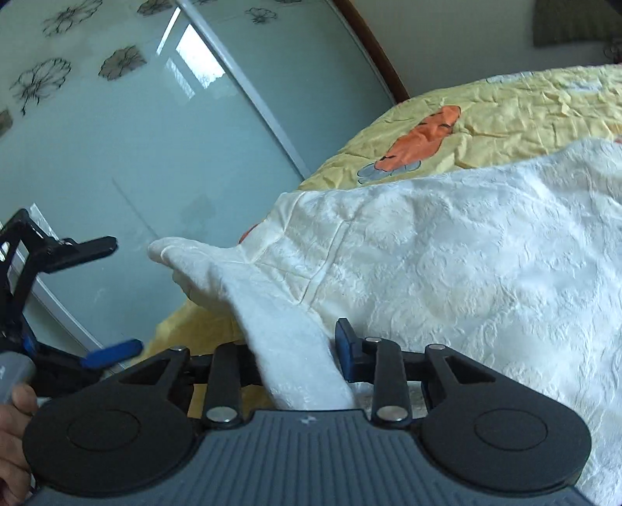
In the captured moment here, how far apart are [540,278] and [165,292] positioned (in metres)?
0.703

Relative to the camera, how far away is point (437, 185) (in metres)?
0.191

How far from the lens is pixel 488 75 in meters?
0.914

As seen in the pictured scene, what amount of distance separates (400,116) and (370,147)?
0.150 meters

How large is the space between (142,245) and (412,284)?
633mm

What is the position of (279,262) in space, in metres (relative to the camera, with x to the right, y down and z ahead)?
(-0.022, 0.001, 0.230)

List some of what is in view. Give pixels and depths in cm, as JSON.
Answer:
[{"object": "white embossed towel", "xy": [446, 253], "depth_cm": 14.8}, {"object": "yellow bedspread", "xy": [524, 104], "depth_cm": 26.0}]

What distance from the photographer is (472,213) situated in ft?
0.495

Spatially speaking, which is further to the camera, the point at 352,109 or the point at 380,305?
the point at 352,109

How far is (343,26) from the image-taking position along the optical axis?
1.058m

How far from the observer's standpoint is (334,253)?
8.15 inches

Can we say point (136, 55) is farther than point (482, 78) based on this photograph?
No

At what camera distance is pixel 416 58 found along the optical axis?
3.550ft

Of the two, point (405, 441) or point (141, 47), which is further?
point (141, 47)

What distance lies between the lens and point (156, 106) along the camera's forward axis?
0.589 meters

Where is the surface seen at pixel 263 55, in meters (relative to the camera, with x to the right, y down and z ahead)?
(-0.149, -0.692, 0.798)

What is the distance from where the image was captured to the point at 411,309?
140 millimetres

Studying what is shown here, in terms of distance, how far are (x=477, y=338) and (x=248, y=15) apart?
1.151 meters
